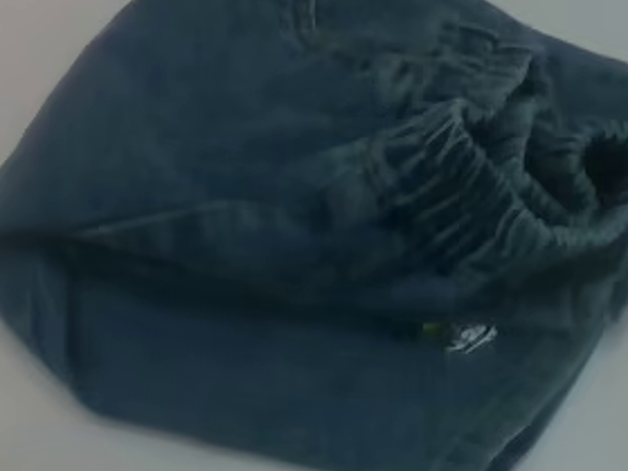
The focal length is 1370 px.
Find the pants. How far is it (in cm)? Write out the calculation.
Location: (262, 233)
Edge pixels: (48, 97), (601, 336)
Size in the image = √((601 − 48)² + (336 − 97)²) = 602 px
Actual size ≈ 25.7 cm
Distance = focal length × actual size / size in the image = 1370 × 25.7 / 602 = 58.5 cm
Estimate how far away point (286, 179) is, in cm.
55.3
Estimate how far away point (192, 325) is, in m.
0.553
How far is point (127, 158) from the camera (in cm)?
56.5
